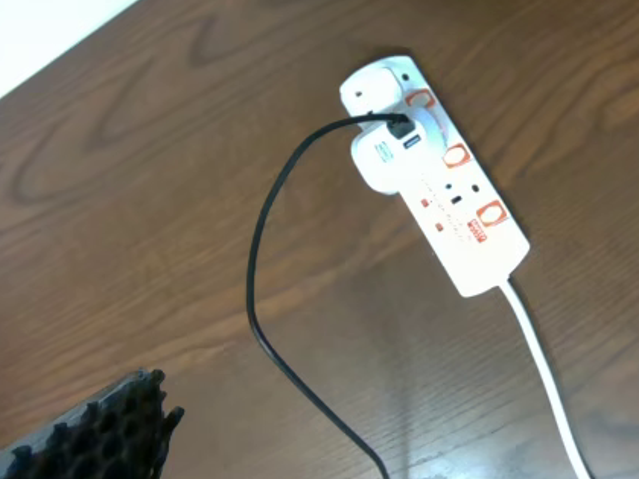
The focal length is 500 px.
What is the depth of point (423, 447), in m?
0.40
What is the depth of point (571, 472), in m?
0.38
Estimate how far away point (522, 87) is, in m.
0.42
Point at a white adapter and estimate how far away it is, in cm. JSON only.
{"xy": [419, 164], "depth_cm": 36.8}
